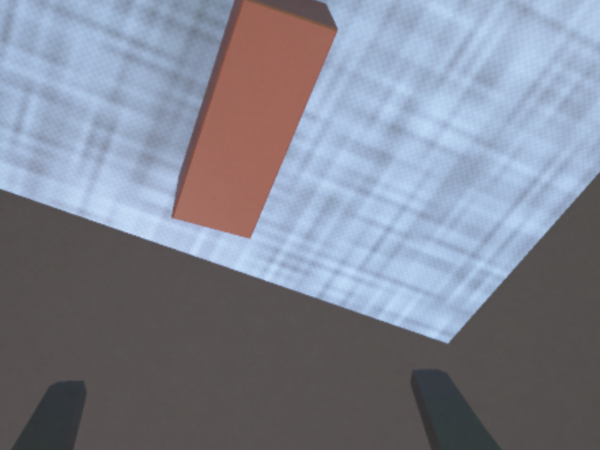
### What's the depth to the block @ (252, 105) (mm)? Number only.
173

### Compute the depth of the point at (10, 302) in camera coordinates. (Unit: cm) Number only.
24.8

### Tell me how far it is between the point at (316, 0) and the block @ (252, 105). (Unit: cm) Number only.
4.2

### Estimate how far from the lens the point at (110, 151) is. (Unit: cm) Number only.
20.9

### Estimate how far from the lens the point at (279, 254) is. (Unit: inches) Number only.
9.6

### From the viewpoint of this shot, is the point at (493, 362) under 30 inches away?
yes

